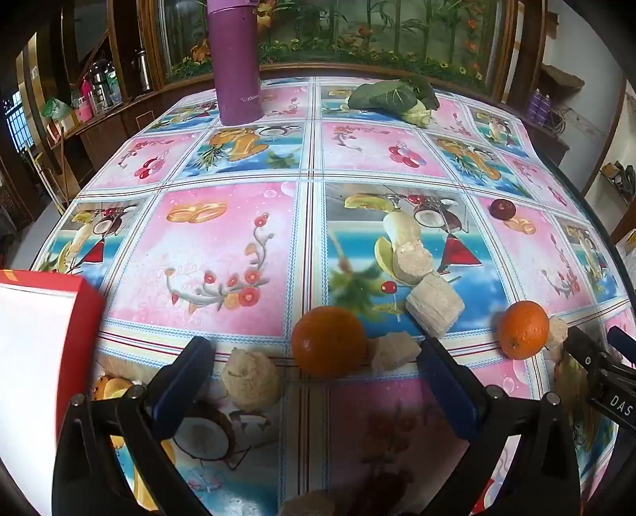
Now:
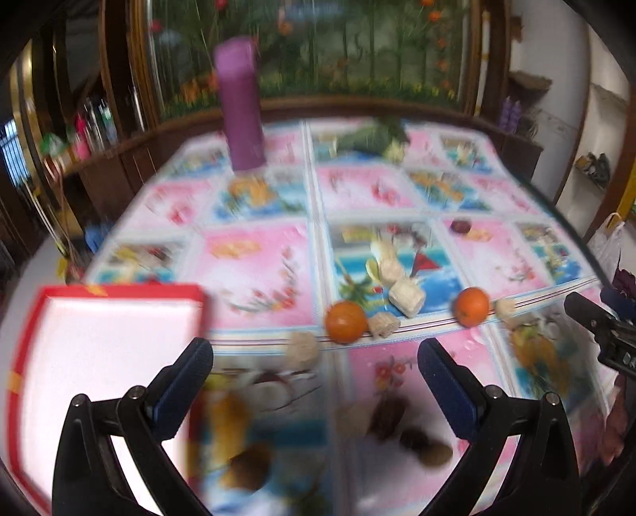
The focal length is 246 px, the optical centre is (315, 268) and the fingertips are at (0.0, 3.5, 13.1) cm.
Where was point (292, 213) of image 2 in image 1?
[280, 168]
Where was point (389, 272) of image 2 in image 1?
[409, 261]
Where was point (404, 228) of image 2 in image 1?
[430, 202]
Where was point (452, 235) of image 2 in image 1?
[491, 220]
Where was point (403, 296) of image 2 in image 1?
[430, 307]
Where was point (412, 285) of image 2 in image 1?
[445, 289]
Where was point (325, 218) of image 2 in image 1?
[323, 175]
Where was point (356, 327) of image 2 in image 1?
[339, 355]
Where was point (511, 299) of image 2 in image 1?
[560, 319]
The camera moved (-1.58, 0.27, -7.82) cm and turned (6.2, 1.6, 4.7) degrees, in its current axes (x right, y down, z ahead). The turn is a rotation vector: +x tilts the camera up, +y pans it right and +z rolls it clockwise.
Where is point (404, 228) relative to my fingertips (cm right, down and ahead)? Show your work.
Match in image 1: (430, 202)
Lens distortion: too large to triangulate
Depth ≈ 26.8 cm
Right of the camera ≈ 10.2 cm
Down from the camera ≈ -4.6 cm
From the fingertips = (right, down, depth) - fingertips = (10.2, -4.6, 26.8) - (0.0, 3.5, 13.1) = (10.2, -8.1, 13.7) cm
If I closed now, would that point be between the fingertips? no
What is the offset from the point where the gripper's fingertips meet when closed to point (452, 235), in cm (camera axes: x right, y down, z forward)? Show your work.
Match in image 1: (491, 220)
Lens distortion: too large to triangulate
Depth ≈ 26.0 cm
Right of the camera ≈ 16.4 cm
Down from the camera ≈ -3.9 cm
From the fingertips = (right, down, depth) - fingertips = (16.4, -3.9, 26.0) - (0.0, 3.5, 13.1) = (16.4, -7.4, 12.9) cm
If I closed now, would that point be between the fingertips? no
